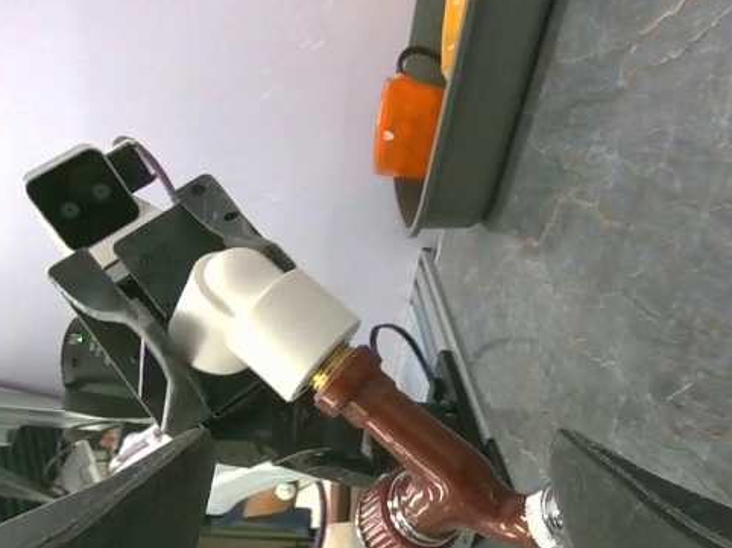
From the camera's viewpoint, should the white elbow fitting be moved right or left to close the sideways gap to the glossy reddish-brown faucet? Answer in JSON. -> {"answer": "right"}
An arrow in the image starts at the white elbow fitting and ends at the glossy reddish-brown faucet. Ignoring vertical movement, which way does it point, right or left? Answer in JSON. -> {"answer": "right"}
